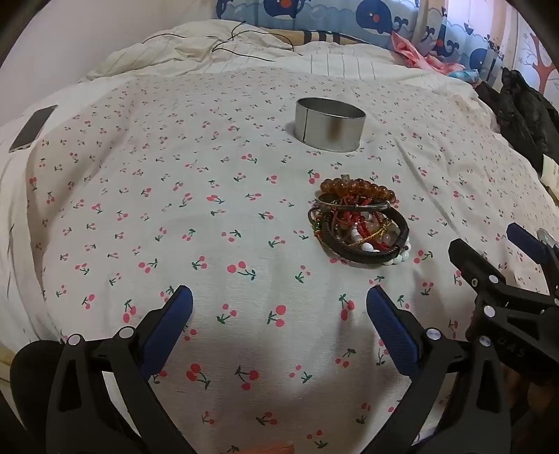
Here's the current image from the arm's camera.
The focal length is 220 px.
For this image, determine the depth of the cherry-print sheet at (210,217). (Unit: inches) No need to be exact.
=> 7 inches.
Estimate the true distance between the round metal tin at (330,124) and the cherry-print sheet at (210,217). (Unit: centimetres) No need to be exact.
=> 18 centimetres.
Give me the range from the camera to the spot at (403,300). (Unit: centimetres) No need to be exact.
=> 13 centimetres.
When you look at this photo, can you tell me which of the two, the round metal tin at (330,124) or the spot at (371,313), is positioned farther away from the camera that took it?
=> The round metal tin at (330,124).
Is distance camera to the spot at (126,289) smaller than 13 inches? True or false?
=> True.
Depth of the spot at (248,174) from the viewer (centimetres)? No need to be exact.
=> 23 centimetres.
